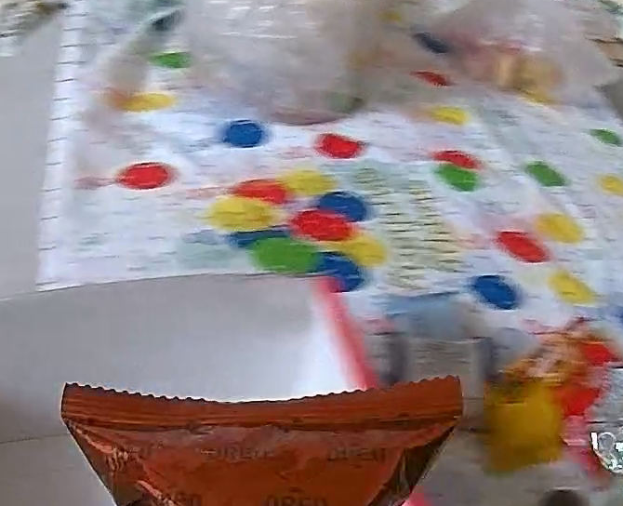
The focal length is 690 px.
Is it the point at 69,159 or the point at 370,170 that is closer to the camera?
the point at 69,159

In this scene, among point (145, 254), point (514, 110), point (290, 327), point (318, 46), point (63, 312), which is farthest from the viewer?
point (514, 110)

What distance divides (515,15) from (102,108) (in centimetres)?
46.7

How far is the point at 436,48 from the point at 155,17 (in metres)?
0.351

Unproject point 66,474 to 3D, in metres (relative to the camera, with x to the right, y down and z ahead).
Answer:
(-0.134, 0.118, 0.350)

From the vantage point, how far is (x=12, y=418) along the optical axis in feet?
1.138

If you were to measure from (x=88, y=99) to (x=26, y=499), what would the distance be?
406 mm

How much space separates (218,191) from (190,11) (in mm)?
198

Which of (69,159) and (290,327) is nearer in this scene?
(290,327)

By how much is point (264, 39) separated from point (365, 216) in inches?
7.43

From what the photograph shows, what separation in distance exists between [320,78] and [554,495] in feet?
1.394

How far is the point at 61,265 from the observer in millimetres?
473

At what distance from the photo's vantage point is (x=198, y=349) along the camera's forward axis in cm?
35.7

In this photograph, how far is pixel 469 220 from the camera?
0.594 m

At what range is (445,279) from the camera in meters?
0.530

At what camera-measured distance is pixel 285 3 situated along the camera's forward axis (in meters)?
0.597

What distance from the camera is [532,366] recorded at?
441 millimetres

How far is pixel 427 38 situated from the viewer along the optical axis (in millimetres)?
886

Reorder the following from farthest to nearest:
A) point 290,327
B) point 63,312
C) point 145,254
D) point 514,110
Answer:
point 514,110 > point 145,254 > point 290,327 > point 63,312

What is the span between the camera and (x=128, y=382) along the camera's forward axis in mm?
356

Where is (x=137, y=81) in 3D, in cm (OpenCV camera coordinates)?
(-17.4, -18.2, 69.1)

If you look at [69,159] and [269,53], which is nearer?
[69,159]

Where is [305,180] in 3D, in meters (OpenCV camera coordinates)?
(-0.005, -0.062, 0.596)
